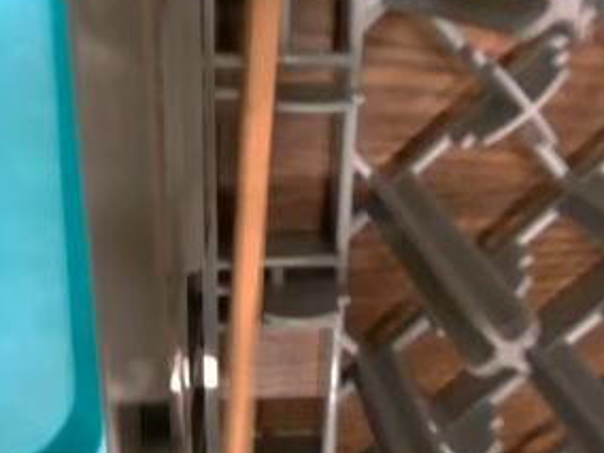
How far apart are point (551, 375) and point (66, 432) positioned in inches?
5.67

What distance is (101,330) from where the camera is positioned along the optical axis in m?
0.091

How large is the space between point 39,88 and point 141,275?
10.2 centimetres

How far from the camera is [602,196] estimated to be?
0.555 feet

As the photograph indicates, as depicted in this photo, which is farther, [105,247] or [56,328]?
[56,328]

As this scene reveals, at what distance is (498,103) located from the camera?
0.540 feet

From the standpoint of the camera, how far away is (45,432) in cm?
20.9

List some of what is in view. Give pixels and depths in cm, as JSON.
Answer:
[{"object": "grey dish rack", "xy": [579, 188], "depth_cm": 17.8}]

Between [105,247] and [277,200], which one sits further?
[277,200]

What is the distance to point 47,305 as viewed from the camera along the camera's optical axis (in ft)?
0.634

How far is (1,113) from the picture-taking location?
0.173 meters

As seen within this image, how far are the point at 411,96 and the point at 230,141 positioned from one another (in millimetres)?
50

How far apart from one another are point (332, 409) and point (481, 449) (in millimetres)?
44

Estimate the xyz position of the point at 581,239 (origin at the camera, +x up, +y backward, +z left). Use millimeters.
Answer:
(-4, -206, -83)

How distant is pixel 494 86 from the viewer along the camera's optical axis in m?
0.164

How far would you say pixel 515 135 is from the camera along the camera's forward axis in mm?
191

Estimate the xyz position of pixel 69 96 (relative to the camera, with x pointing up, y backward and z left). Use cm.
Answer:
(3.2, -17.3, 5.8)

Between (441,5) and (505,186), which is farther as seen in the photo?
(505,186)
